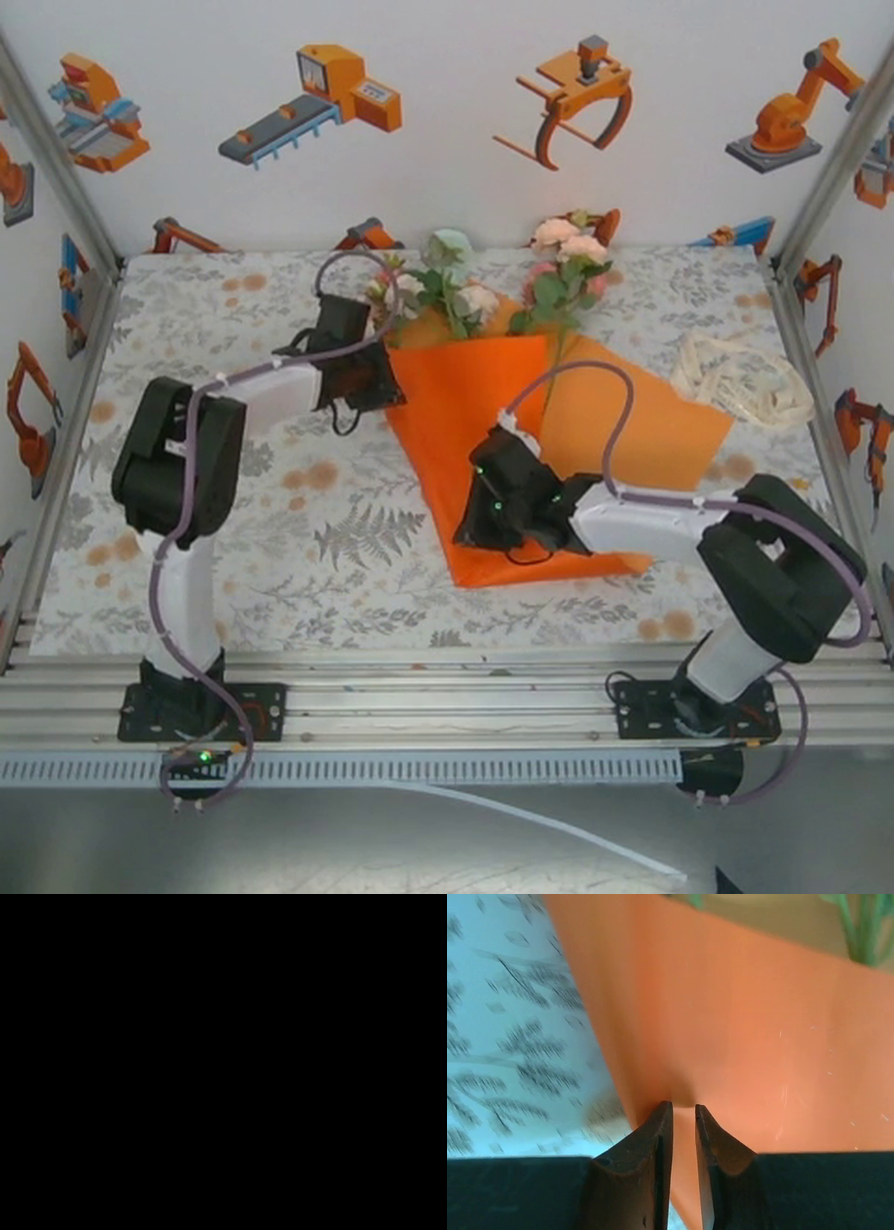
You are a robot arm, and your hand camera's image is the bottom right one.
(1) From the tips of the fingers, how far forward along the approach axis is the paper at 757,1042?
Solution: Something like 0.041 meters.
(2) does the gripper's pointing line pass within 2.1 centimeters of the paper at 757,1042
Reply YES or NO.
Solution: NO
